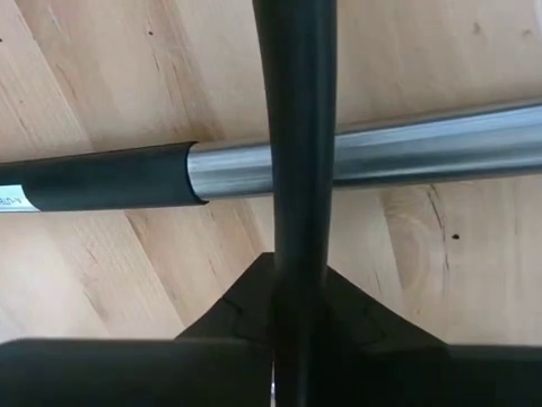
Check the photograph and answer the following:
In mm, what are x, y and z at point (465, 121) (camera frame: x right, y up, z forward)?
(44, 18, 84)

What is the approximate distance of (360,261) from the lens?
0.392 ft

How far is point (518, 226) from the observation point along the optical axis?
101 mm

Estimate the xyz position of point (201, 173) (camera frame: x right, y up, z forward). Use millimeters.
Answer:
(-19, 8, 100)

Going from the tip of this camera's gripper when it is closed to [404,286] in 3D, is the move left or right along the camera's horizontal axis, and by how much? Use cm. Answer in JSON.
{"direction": "right", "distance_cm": 3.7}

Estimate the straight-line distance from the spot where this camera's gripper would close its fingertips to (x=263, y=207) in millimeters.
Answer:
23

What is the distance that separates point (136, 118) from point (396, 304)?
0.106m

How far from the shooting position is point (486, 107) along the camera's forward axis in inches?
3.35

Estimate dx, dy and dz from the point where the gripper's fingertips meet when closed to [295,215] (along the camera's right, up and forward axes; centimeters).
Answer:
(-0.2, 1.7, -4.1)

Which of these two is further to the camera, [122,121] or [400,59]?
[122,121]

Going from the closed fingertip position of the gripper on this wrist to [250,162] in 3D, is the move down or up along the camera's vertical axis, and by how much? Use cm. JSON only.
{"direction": "up", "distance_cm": 3.0}

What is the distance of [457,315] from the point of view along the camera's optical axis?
0.390 ft

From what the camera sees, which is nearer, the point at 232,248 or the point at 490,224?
the point at 490,224

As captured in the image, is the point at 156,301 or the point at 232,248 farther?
the point at 156,301

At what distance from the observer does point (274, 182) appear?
0.226ft

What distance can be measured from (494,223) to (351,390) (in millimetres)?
68

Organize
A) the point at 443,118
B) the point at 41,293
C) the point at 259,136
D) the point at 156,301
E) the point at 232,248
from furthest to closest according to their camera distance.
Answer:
the point at 41,293
the point at 156,301
the point at 232,248
the point at 259,136
the point at 443,118

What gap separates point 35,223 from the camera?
0.154m

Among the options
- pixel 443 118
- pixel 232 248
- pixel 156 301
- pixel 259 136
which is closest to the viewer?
pixel 443 118

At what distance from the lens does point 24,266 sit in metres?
0.170

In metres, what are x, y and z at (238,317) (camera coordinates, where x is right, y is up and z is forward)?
(-0.006, -0.020, 0.065)

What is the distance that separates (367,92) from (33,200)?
0.114m

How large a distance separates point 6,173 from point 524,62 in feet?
0.516

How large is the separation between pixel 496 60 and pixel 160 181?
90mm

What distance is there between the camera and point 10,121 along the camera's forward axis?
13.2 centimetres

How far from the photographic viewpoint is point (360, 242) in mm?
116

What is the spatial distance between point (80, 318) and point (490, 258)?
0.579 feet
